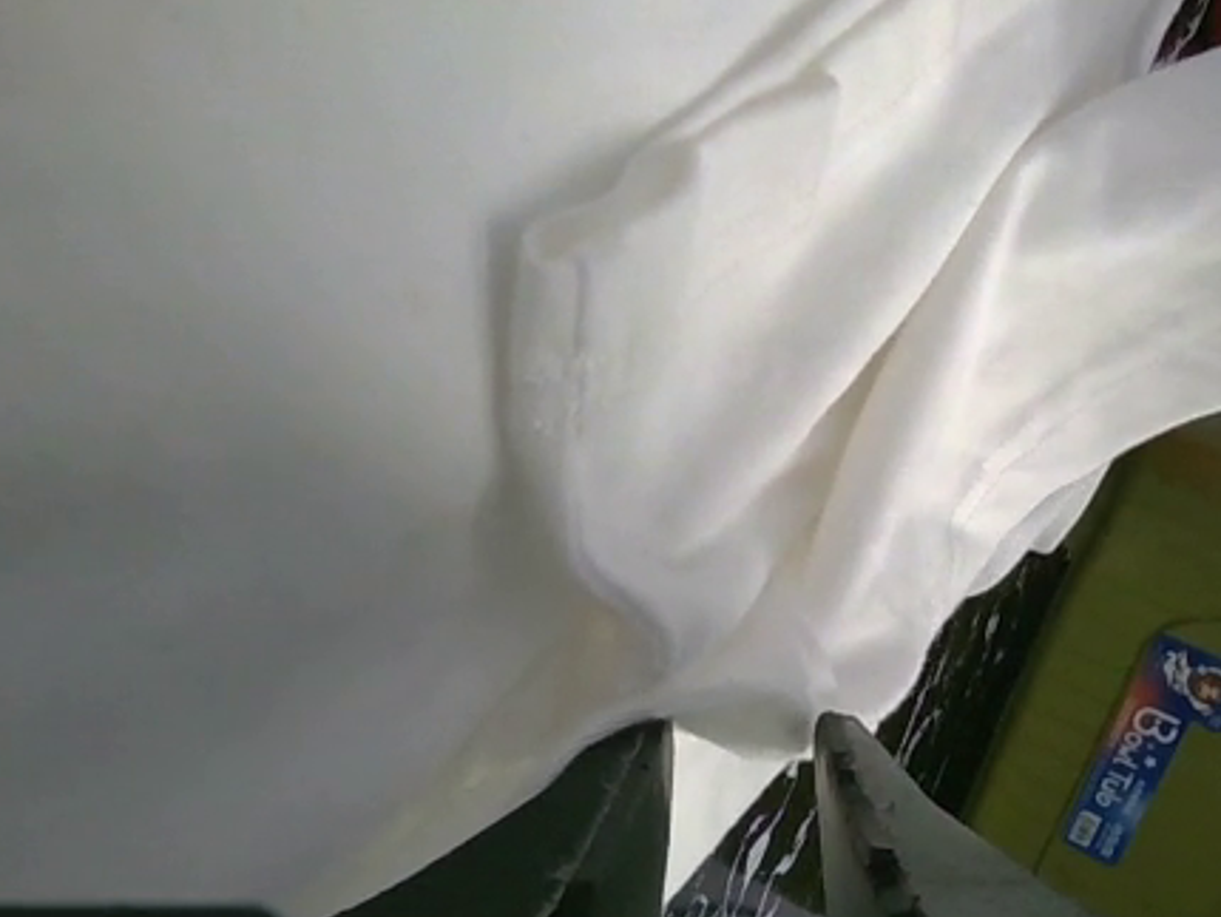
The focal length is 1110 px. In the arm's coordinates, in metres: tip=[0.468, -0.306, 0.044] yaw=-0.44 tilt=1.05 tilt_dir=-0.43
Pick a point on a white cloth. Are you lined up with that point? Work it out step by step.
White cloth: at (259, 546)
Spot straight below the gripper: (710, 712)
Error right in the picture ≈ -0.038 m
Error up in the picture ≈ 0.058 m
Picture right, in the arm's axes = (cos(yaw), sin(yaw)) = (cos(-0.44), sin(-0.44)) = (0.905, -0.426)
Picture up, in the arm's axes = (-sin(yaw), cos(yaw)) = (0.426, 0.905)
Move = error right × picture right + error up × picture up = -0.038 × (0.905, -0.426) + 0.058 × (0.426, 0.905) = (-0.010, 0.069) m
New position = tip + move = (0.468, -0.306) + (-0.010, 0.069) = (0.458, -0.237) m
Length of the move = √((-0.010)² + 0.069²) = 0.070 m
Lined up (within 0.02 m)? 0.070 ≥ 0.02, so no
